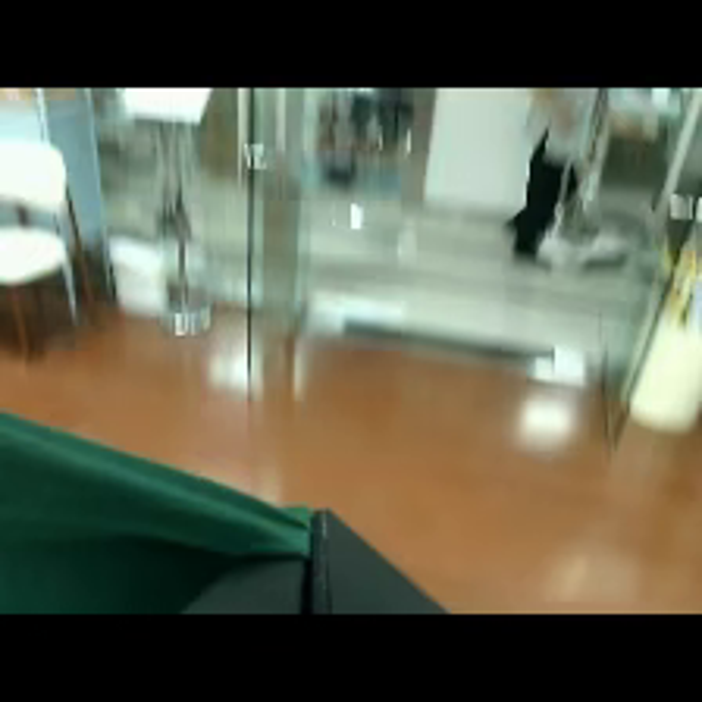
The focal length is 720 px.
> Give me the depth of point [330, 571].
0.159 metres.
> Where along the depth axis is point [346, 534], counting from the camera?
0.183 metres.
> How much distance separates the camera from point [352, 553]?
0.169 metres.
> Say which is more distant from the camera: point [336, 571] or point [700, 355].
Point [700, 355].
> depth from camera for point [327, 581]
0.158 metres.
